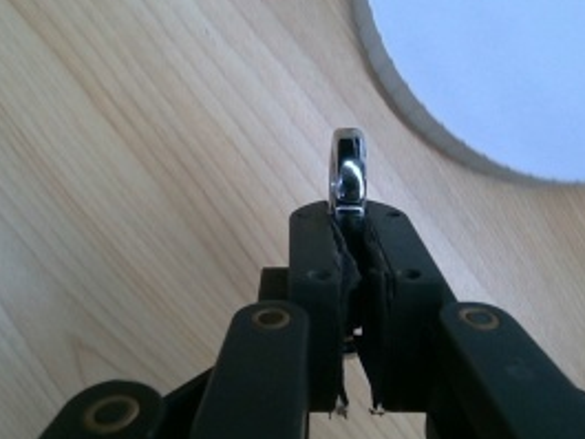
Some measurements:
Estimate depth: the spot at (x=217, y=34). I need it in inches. 7.1 inches
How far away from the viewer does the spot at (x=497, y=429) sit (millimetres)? 54 millimetres
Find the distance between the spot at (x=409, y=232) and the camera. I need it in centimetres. 9.4 centimetres
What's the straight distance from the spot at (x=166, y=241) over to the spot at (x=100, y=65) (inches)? 2.7 inches
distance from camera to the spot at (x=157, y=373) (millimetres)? 173 millimetres
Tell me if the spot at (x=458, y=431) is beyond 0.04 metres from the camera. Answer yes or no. Yes
